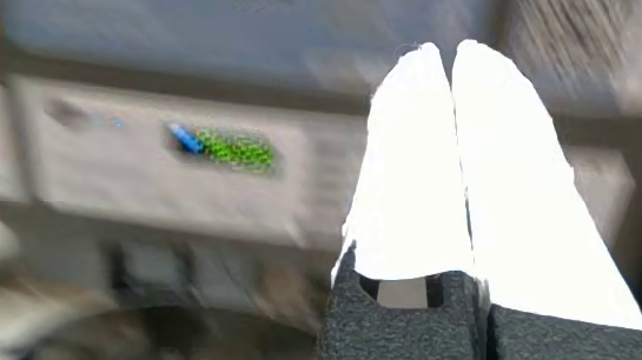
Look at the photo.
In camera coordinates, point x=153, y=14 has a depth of 45.1 centimeters.
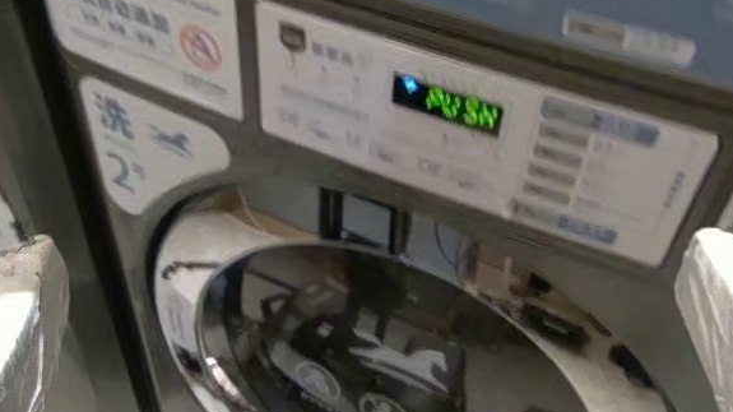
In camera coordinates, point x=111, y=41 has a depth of 62.1 centimeters.
